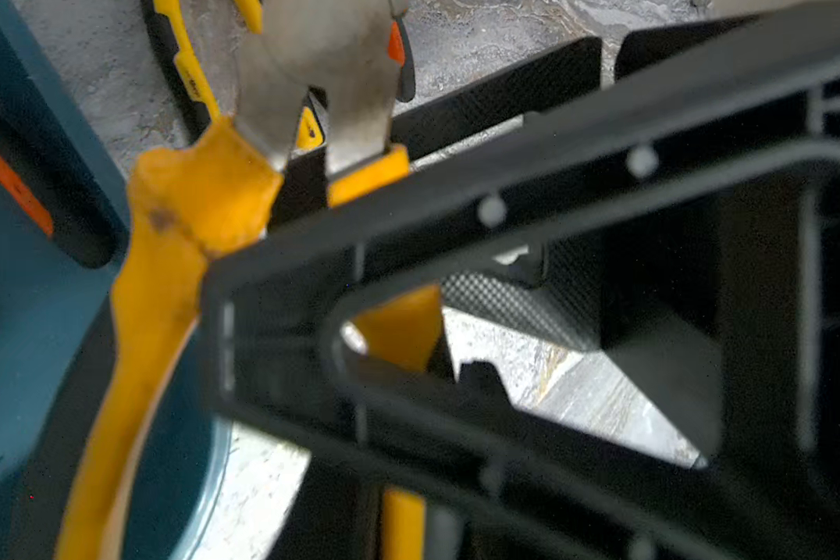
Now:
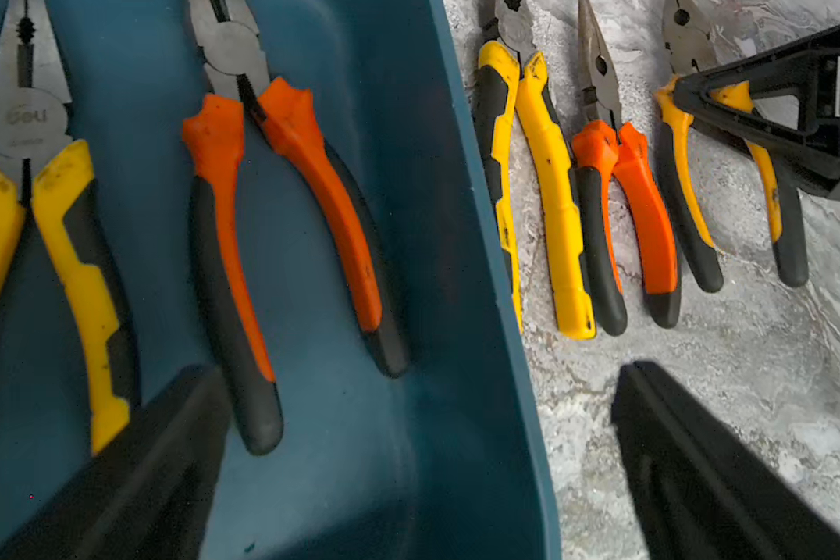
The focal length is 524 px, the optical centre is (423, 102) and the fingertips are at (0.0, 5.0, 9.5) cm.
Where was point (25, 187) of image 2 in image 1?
out of view
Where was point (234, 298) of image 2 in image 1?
out of view
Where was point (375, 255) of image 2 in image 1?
[22, 168]
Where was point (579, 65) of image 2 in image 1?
out of view
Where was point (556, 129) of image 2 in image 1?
out of view
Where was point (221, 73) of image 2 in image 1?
out of view
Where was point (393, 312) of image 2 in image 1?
[71, 213]
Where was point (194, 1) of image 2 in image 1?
out of view
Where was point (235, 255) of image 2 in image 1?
out of view
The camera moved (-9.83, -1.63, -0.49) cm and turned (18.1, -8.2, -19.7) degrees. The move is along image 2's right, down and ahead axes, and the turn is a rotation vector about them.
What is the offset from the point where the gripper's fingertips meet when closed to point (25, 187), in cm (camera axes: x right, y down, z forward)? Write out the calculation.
Same point in image 1: out of view, so can't triangulate
Estimated depth ≈ 15.5 cm
Right of the camera = (x − centre x) × depth / focal length = (25 − 423) × 15.5 / 524 = -11.8 cm
Down from the camera = (y − centre y) × depth / focal length = (187 − 102) × 15.5 / 524 = 2.5 cm
From the fingertips = (right, down, depth) − fingertips = (-11.8, 2.5, 15.5) − (0.0, 5.0, 9.5) = (-11.8, -2.5, 6.0) cm
Is that point where the fingertips would close? no
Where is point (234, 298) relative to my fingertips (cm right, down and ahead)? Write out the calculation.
Same point in image 1: out of view, so can't triangulate
Estimated depth ≈ 16.1 cm
Right of the camera ≈ -5.8 cm
Down from the camera ≈ 5.6 cm
From the fingertips = (right, down, depth) − fingertips = (-5.8, 5.6, 16.1) − (0.0, 5.0, 9.5) = (-5.8, 0.6, 6.6) cm
Is that point where the fingertips would close? no
